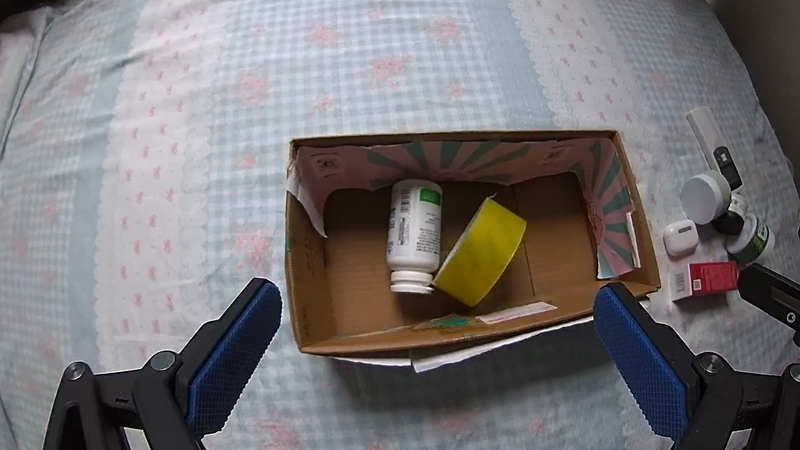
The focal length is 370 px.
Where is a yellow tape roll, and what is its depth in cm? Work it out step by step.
Location: (491, 239)
Edges: (454, 297), (509, 210)
Apparent size = sqrt((509 - 454)^2 + (297 - 210)^2) = 103 px
Real size: about 8.7 cm
Depth = focal length * real size / apparent size = 370 * 8.7 / 103 = 31.3 cm
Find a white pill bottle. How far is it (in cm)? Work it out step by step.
Location: (416, 201)
Edges: (411, 292), (416, 179)
Apparent size = sqrt((416 - 411)^2 + (292 - 179)^2) = 113 px
Real size: about 10.6 cm
Depth = focal length * real size / apparent size = 370 * 10.6 / 113 = 34.7 cm
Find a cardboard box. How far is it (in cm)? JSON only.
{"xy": [346, 310], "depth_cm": 33.9}
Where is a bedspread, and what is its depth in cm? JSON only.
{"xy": [138, 187], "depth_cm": 34.3}
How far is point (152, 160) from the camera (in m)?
0.358
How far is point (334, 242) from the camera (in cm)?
36.2
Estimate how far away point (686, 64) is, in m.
0.555
